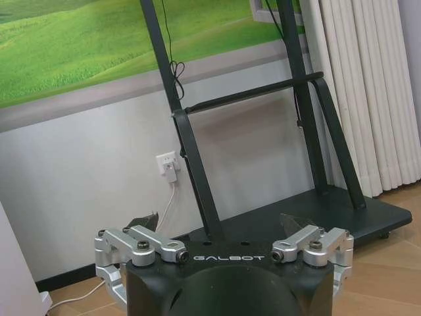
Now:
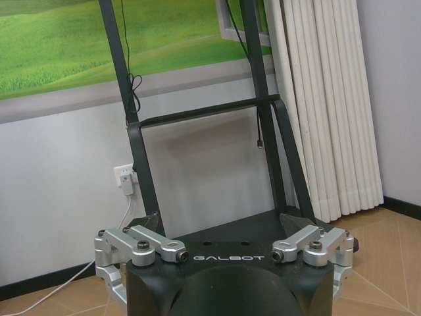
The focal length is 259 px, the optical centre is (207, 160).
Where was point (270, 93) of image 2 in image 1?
[307, 73]
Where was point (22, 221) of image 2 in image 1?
[74, 213]
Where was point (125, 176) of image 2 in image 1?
[168, 164]
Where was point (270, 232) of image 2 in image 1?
[315, 210]
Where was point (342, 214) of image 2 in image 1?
[383, 190]
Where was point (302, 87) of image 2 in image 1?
[339, 64]
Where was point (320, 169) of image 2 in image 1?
[360, 145]
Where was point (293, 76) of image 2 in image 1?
[330, 53]
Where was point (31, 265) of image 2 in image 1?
[84, 254]
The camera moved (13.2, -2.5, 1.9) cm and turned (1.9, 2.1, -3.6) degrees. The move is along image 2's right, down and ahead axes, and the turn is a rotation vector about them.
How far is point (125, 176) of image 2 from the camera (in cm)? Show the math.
In image 1: (168, 164)
Lens distortion: small
Without the rotation = (168, 164) rotated by (-1.9, -2.1, 3.6) degrees = (158, 170)
Shift in x = 158 - 125 = 33 px
Pixels from centre = 158 - 207 = -49 px
Depth = (focal length * move right - pixels from centre * move ahead) / shift = (259 * 13.2 - (-49) * 1.9) / 33 = (3418.8 - (-93.1)) / 33 = 3511.9 / 33 = 106.4 cm
